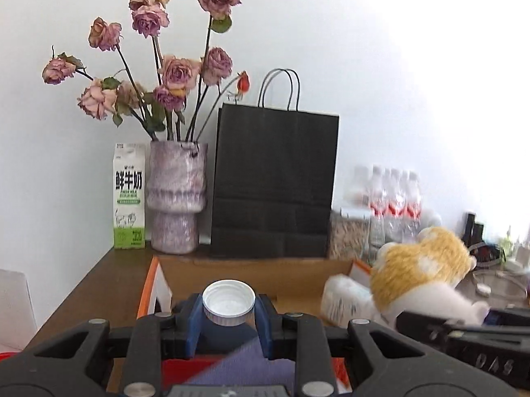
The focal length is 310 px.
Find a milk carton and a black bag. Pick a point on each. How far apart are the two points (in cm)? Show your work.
Milk carton: pixel (129, 197), depth ≈ 64.1 cm
Black bag: pixel (275, 183), depth ≈ 63.3 cm
Offset in the image plane ≈ 31.7 cm
Depth offset = 64.1 - 63.3 = 0.8 cm
Total distance = √(offset in the image plane² + depth offset²) = √(31.7² + 0.8²) = 31.7 cm
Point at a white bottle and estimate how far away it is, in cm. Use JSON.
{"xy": [344, 299], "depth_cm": 38.5}
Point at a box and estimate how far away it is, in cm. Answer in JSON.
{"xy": [275, 276], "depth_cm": 47.5}
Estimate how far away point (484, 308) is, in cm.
15.6
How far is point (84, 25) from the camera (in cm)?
61.2
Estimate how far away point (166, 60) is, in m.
0.465
